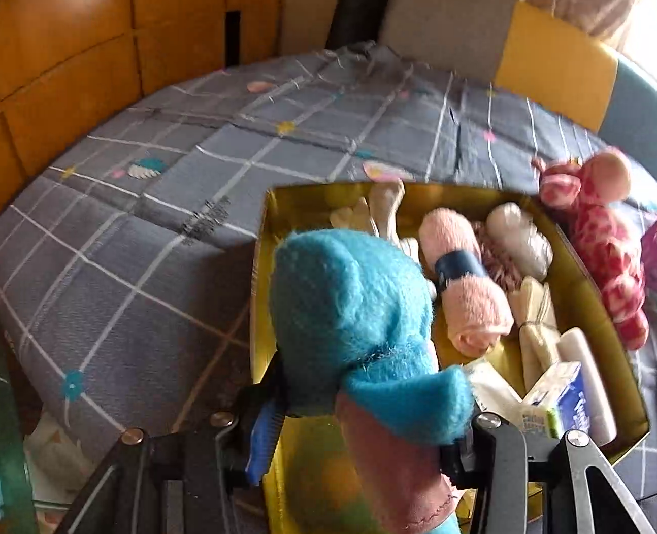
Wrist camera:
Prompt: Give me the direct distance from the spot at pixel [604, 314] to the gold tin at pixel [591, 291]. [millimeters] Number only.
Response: 26

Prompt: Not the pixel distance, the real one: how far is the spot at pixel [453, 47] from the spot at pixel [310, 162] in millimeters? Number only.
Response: 729

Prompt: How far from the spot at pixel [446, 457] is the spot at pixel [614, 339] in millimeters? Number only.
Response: 225

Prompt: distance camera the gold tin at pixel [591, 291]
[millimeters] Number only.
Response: 202

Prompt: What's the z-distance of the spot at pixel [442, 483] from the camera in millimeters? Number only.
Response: 75

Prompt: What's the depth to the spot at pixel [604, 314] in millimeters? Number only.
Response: 183

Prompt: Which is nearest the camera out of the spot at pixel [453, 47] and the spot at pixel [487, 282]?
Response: spot at pixel [487, 282]

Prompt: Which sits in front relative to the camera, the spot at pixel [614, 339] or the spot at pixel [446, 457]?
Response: spot at pixel [446, 457]

